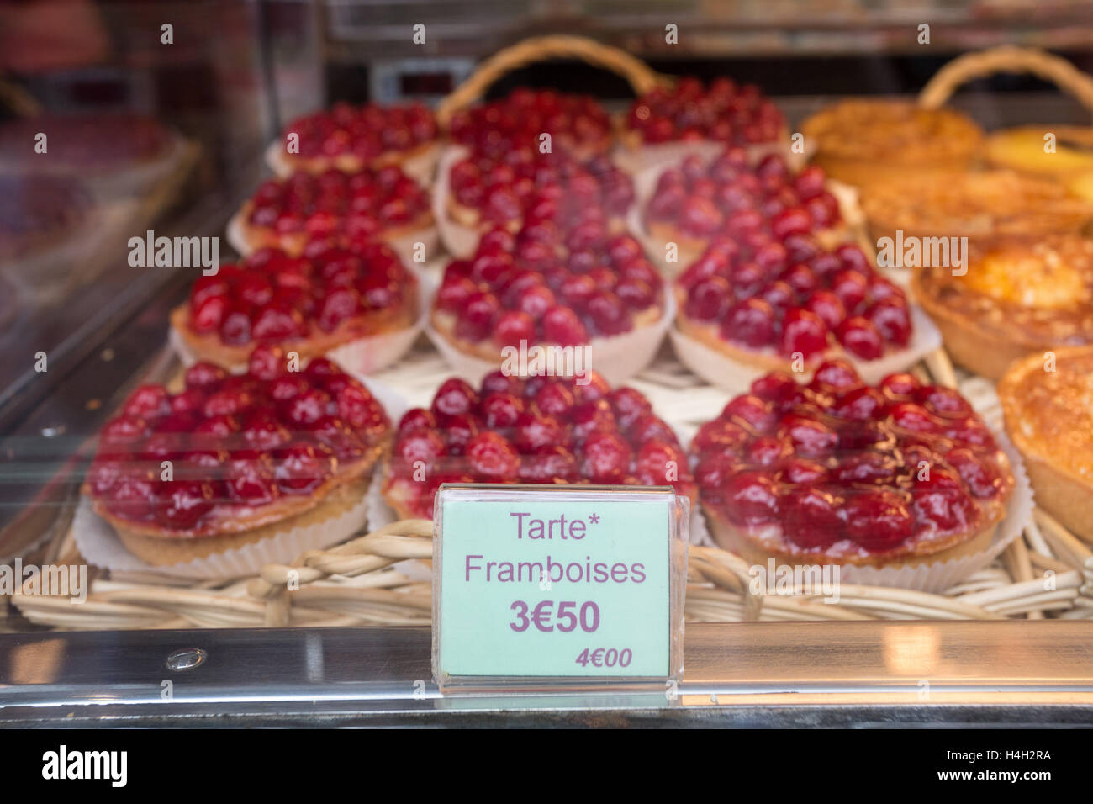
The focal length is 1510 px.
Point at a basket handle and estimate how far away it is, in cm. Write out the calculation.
Position in the image: (546, 53)
Edge pixels: (436, 108), (663, 76)
Span in the image = √((663 − 436)² + (108 − 76)²) = 229 px
Actual span ≈ 13.0 cm
Distance from the camera = focal length × actual span / span in the image = 1510 × 13.0 / 229 = 85.7 cm
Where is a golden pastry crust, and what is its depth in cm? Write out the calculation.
Position in the image: (878, 560)
Edge pixels: (714, 541), (987, 545)
Span in the image = √((987 − 714)² + (545 − 541)²) = 273 px
Actual span ≈ 8.8 cm
Distance from the camera = focal length × actual span / span in the image = 1510 × 8.8 / 273 = 48.7 cm
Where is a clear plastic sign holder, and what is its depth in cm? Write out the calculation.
Position in the image: (557, 586)
Edge pixels: (433, 591), (684, 584)
Span in the image = √((684 − 433)² + (591 − 584)²) = 251 px
Actual span ≈ 6.7 cm
Distance from the camera = focal length × actual span / span in the image = 1510 × 6.7 / 251 = 40.3 cm
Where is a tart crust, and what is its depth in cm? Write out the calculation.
Position in the image: (299, 346)
Edge pixels: (186, 344), (415, 320)
Span in the image = √((415 − 186)² + (344 − 320)²) = 230 px
Actual span ≈ 9.5 cm
Distance from the camera = focal length × actual span / span in the image = 1510 × 9.5 / 230 = 62.4 cm
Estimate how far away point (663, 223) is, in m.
0.72
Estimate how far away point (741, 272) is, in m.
0.65
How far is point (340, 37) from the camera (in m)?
0.83
